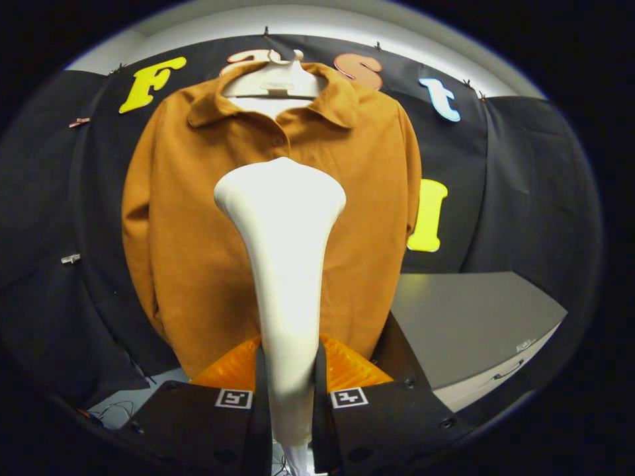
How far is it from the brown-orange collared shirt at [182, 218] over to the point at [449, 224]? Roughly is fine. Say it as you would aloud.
eighty-nine centimetres
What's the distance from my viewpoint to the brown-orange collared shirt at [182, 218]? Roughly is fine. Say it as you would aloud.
twenty-five centimetres
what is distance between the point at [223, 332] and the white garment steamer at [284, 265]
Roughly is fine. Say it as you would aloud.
twenty-four centimetres
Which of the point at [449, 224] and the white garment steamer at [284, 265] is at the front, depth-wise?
the white garment steamer at [284, 265]
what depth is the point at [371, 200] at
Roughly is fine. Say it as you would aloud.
twenty-seven centimetres
